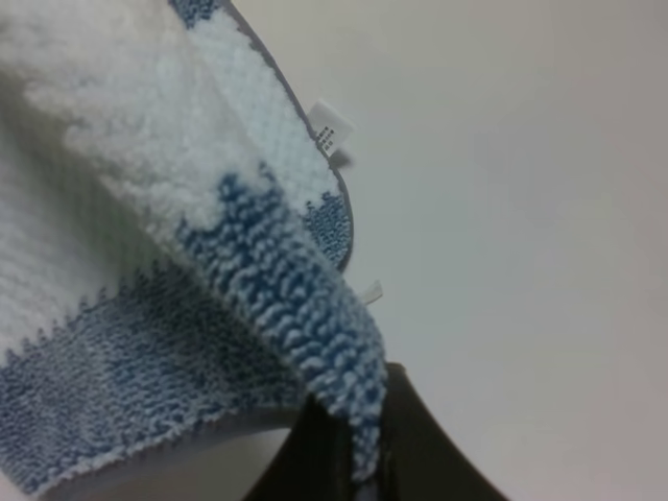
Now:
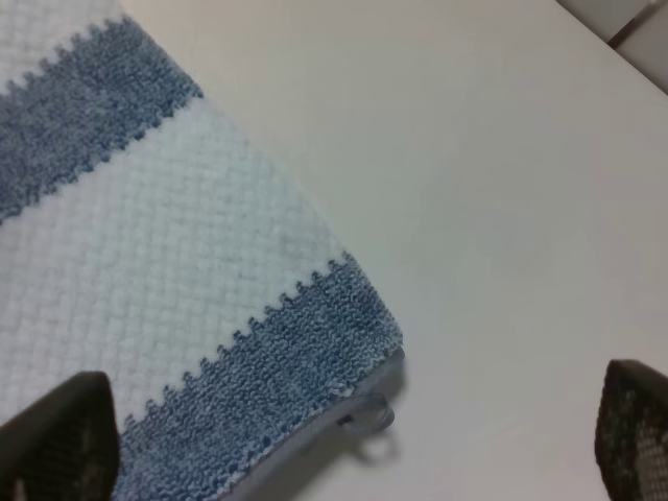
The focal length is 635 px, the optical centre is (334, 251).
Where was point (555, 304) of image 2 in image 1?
[577, 266]
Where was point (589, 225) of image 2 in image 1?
[625, 193]
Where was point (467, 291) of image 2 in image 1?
[492, 238]
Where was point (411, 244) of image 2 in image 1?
[446, 180]
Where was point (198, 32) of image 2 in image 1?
out of view
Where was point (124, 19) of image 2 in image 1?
out of view
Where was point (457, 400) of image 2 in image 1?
[464, 344]
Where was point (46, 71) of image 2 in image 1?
out of view
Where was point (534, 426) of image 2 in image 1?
[534, 382]
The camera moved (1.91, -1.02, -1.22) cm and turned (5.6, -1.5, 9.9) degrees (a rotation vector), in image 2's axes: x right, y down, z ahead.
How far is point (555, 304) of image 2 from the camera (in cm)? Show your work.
In image 1: (577, 266)
Lens distortion: small
With the camera's turn undone = (577, 266) rotated by (-5.6, 1.5, -9.9) degrees = (602, 284)
Disparity in x = 602 - 555 = 47 px
Pixels from centre = 602 - 334 = 268 px
Depth = (focal length · move right - pixels from centre · move ahead) / disparity = (635 · 1.91 - 268 · (-1.22)) / 47 = (1212.85 - (-326.96)) / 47 = 1539.81 / 47 = 32.8 cm
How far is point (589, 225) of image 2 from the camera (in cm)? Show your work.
In image 1: (625, 193)
Lens distortion: small
With the camera's turn undone = (625, 193) rotated by (-5.6, 1.5, -9.9) degrees = (634, 204)
Disparity in x = 634 - 589 = 45 px
Pixels from centre = 634 - 334 = 300 px
Depth = (focal length · move right - pixels from centre · move ahead) / disparity = (635 · 1.91 - 300 · (-1.22)) / 45 = (1212.85 - (-366)) / 45 = 1578.85 / 45 = 35.1 cm
